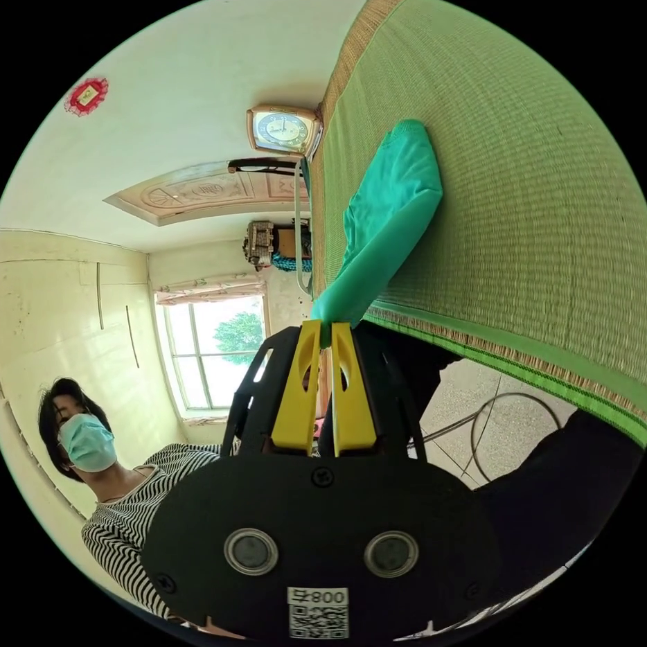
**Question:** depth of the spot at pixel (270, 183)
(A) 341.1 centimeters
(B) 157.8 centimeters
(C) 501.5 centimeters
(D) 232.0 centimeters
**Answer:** (B) 157.8 centimeters

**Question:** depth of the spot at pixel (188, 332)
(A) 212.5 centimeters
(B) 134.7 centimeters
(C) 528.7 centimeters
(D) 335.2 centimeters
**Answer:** (D) 335.2 centimeters

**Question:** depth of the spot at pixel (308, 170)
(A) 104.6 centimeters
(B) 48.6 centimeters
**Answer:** (A) 104.6 centimeters

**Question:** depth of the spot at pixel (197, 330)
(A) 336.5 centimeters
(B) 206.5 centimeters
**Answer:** (A) 336.5 centimeters

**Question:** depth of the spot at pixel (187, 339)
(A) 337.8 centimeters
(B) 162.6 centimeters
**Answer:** (A) 337.8 centimeters

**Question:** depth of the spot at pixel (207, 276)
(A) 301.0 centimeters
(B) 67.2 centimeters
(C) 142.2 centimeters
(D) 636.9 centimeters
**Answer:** (A) 301.0 centimeters

